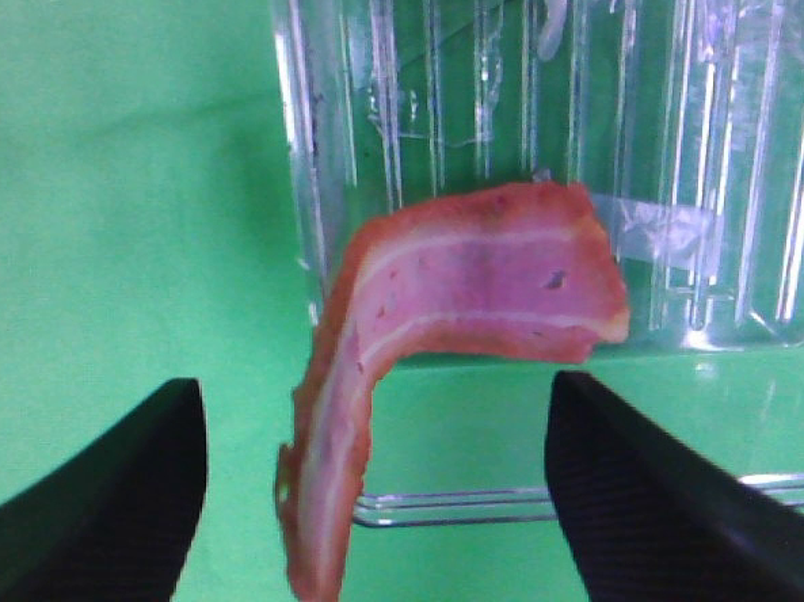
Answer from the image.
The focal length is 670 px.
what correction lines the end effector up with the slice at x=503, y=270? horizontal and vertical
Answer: Right: 1.3 in / up: 0.3 in
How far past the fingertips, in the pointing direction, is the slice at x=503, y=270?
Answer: 2.0 in
